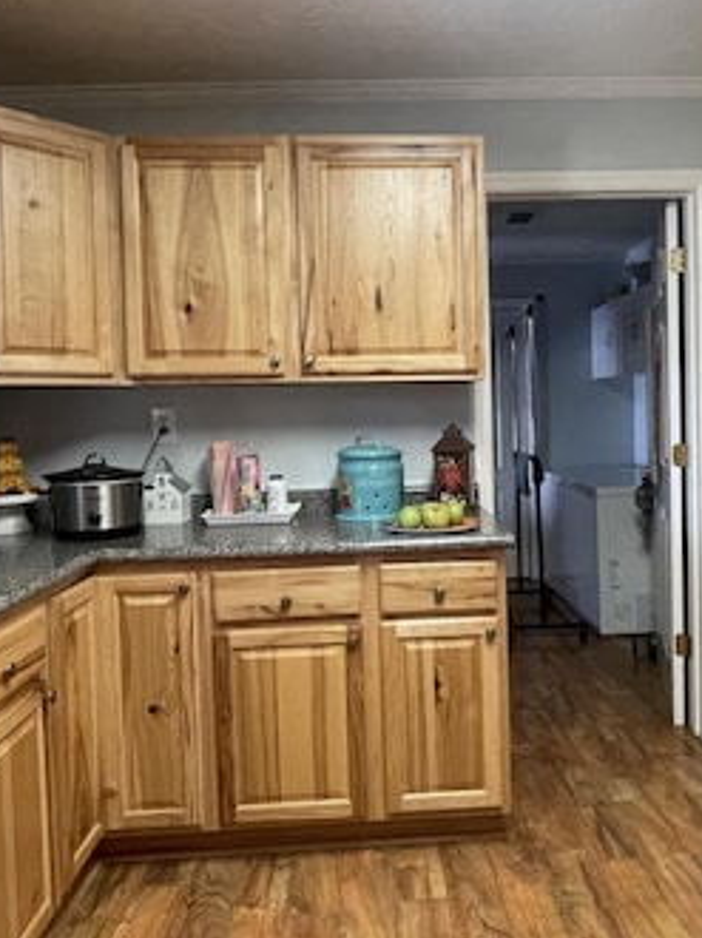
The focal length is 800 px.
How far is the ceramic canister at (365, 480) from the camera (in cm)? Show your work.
Opposite edges: (368, 438), (368, 524)
Actual span ≈ 26.6 cm
Span in the image = 524 − 438 = 86 px
Distance from the camera = focal length × actual span ÷ span in the image = 800 × 26.6 ÷ 86 = 247.4 cm
